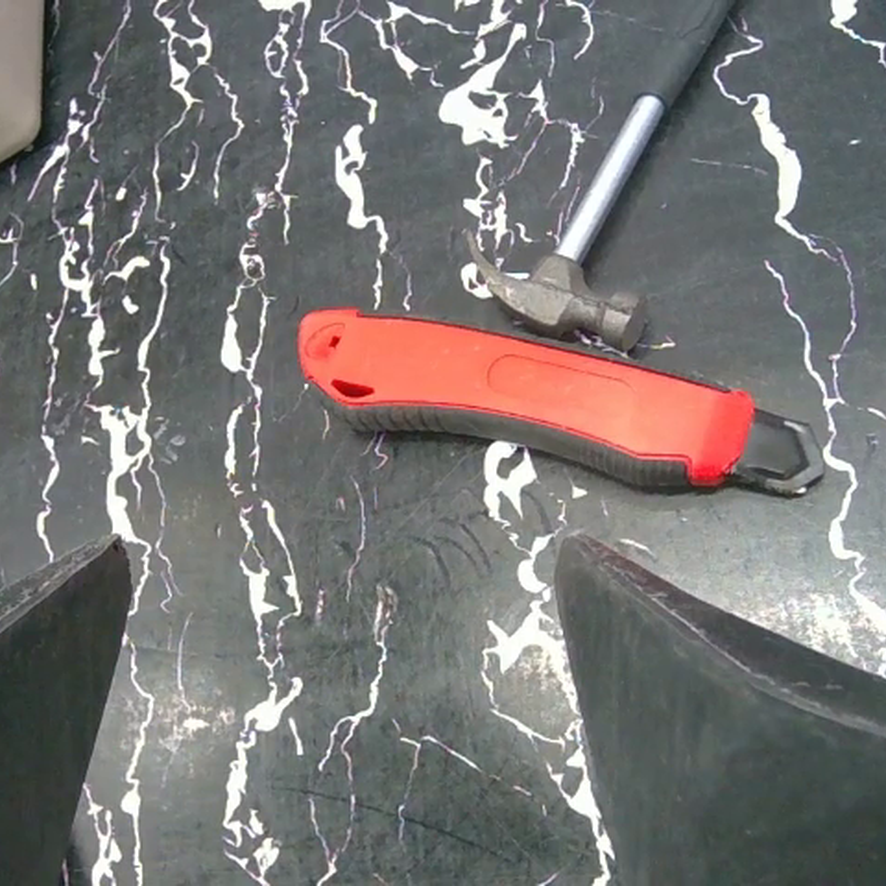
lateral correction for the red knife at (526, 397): Right.
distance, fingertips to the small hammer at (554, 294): 13.6 cm.
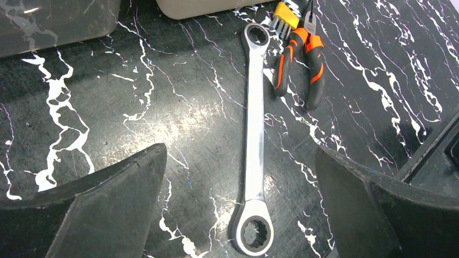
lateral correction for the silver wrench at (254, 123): Right.
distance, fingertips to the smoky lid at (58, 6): 14.4 cm.
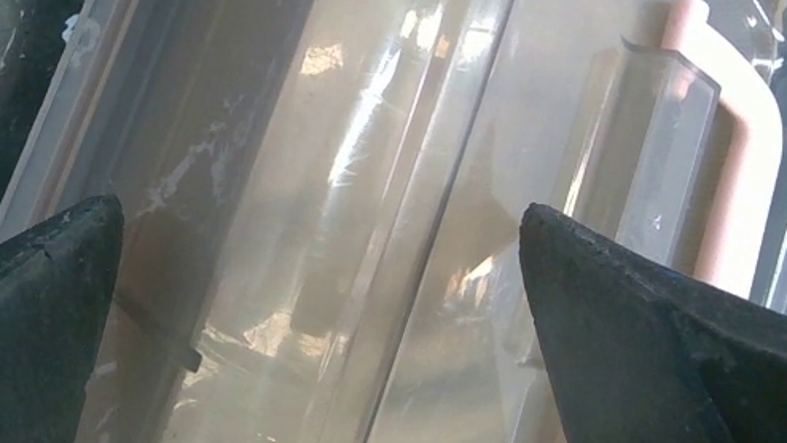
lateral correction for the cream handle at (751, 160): Right.
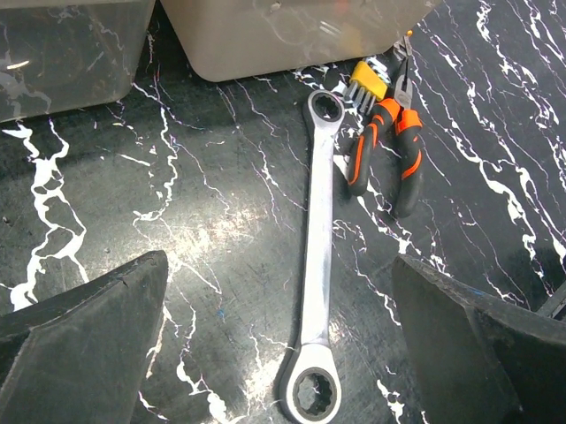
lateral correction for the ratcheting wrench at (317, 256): Right.
